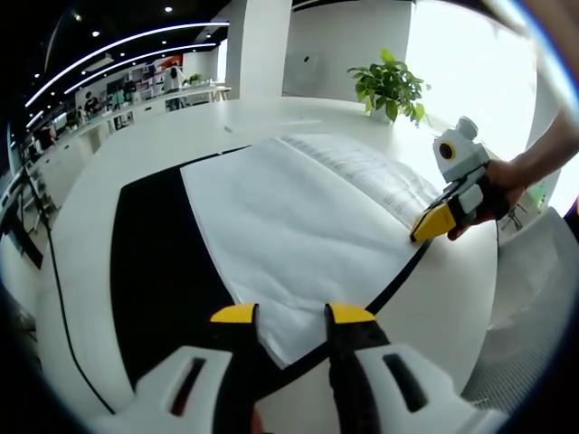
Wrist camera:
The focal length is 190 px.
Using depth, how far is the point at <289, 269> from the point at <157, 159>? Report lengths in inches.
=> 12.8
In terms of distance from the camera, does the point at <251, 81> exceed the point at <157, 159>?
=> yes
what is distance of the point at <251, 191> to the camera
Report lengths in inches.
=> 8.6
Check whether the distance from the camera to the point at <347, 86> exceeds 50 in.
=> yes
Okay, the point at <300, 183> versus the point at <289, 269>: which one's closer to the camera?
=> point at <289, 269>
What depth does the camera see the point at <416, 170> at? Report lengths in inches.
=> 13.6
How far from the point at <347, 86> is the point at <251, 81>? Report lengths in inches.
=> 55.2
